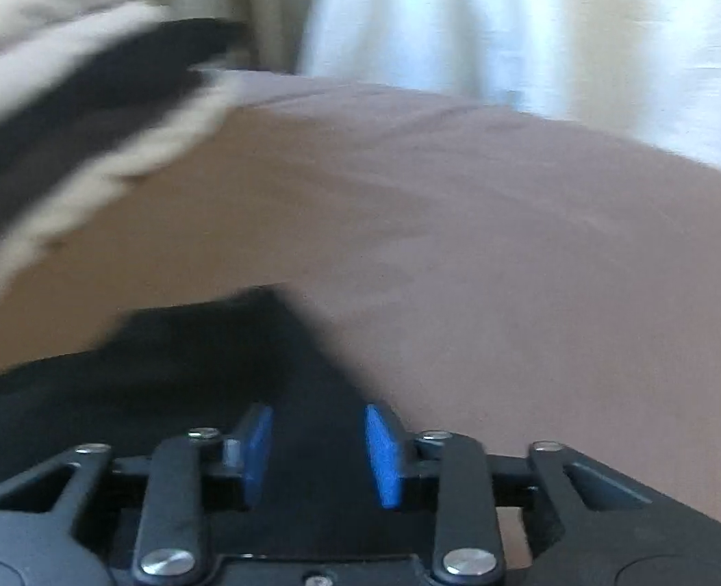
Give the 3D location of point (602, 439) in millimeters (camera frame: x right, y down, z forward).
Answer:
(100, 59, 190)

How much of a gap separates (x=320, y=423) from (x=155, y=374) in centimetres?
7.0

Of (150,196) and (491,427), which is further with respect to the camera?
(150,196)

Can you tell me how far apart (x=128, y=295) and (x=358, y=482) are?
178mm

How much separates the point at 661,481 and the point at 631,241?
0.17 meters

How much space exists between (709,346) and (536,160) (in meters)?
0.20

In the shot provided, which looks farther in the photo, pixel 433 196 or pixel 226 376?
pixel 433 196

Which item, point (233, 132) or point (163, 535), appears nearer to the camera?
point (163, 535)

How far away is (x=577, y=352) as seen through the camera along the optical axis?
0.23 meters

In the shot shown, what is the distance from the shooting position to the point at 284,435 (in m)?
0.17

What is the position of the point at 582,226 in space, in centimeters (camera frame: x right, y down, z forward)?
(14.2, -4.2, 30.6)

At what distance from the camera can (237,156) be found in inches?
15.58

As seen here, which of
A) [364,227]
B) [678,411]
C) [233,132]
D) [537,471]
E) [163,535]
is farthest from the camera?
[233,132]

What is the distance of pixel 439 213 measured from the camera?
0.32 metres

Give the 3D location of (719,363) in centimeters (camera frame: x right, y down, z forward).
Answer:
(18.3, 3.5, 21.3)

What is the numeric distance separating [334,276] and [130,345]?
0.11 metres

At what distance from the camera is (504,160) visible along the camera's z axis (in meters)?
0.38

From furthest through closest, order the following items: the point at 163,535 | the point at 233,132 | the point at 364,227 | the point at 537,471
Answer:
the point at 233,132
the point at 364,227
the point at 537,471
the point at 163,535

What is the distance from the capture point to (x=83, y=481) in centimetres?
7.2

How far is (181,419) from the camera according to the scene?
176mm

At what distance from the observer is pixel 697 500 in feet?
0.53

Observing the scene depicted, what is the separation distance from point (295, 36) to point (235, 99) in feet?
2.14

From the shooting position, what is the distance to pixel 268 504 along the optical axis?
151 mm
